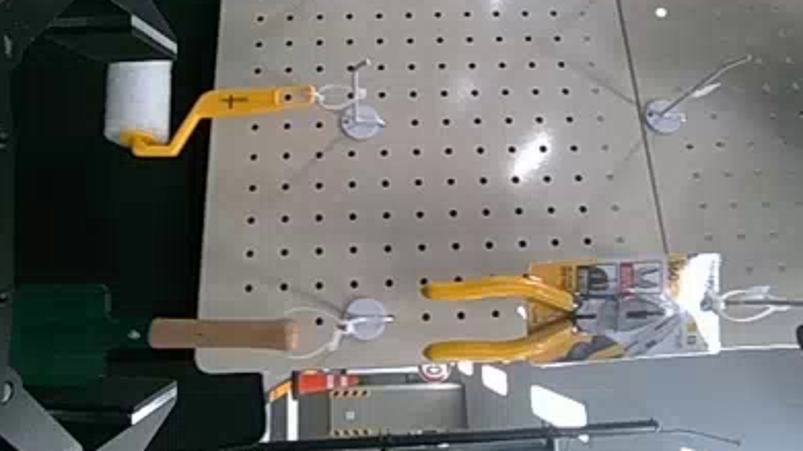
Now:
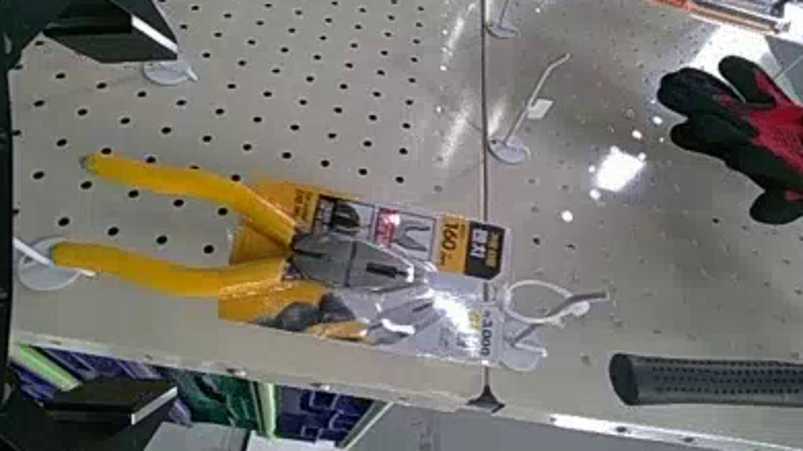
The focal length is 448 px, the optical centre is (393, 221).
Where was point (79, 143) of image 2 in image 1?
[330, 215]
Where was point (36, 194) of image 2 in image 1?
[325, 267]
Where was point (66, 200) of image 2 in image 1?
[347, 266]
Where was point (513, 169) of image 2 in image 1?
[671, 140]
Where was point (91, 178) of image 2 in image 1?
[354, 243]
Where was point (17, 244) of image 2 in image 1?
[355, 320]
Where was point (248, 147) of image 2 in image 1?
[450, 180]
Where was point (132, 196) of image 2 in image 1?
[386, 249]
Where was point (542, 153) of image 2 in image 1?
[695, 113]
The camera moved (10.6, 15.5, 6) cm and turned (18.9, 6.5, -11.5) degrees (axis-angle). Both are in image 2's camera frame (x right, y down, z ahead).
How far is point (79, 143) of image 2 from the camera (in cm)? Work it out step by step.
Same point in image 1: (330, 215)
Lens distortion: small
With the camera's turn undone = (330, 215) rotated by (-18.9, -6.5, 11.5) degrees = (260, 349)
Disparity in y = 349 − 143 = 206 px
Pixels from centre = 349 − 221 = 128 px
Depth = (focal length × move down − pixels from centre × move ahead) / disparity = (448 × 15.5 − 128 × 6) / 206 = (6944 − 768) / 206 = 6176 / 206 = 30.0 cm
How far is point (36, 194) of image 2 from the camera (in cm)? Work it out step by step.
Same point in image 1: (325, 267)
Lens distortion: small
With the camera's turn undone = (325, 267) rotated by (-18.9, -6.5, 11.5) degrees = (238, 408)
Disparity in y = 408 − 194 = 214 px
Pixels from centre = 408 − 221 = 187 px
Depth = (focal length × move down − pixels from centre × move ahead) / disparity = (448 × 15.5 − 187 × 6) / 214 = (6944 − 1122) / 214 = 5822 / 214 = 27.2 cm
